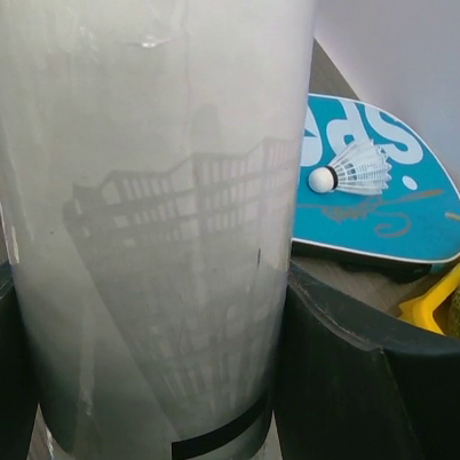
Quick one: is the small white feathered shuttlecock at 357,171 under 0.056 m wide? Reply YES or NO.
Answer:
NO
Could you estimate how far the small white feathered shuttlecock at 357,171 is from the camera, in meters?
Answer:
0.464 m
